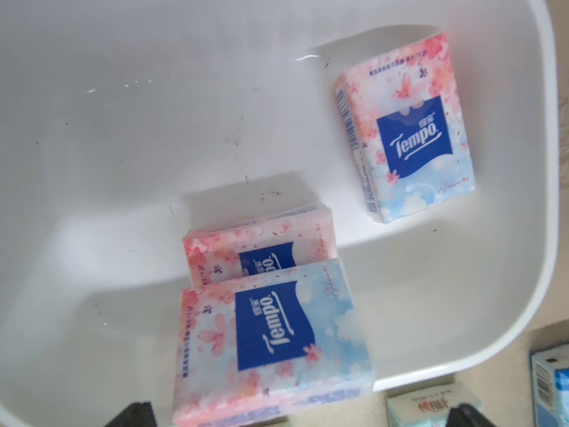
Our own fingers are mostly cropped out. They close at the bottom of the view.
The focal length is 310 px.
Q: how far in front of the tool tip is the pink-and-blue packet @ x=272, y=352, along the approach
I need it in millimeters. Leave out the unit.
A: 24
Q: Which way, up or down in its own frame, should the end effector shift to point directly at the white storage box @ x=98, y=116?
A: up
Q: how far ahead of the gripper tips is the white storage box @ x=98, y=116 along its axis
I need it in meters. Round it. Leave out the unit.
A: 0.10
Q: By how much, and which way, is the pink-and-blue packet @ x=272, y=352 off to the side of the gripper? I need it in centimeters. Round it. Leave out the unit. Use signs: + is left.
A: 1
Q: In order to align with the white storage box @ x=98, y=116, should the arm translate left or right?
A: left
